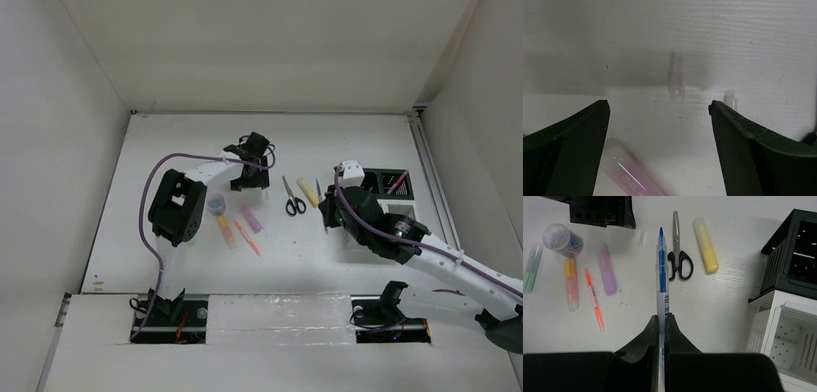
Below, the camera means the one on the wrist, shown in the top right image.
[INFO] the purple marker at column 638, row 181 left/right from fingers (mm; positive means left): 19
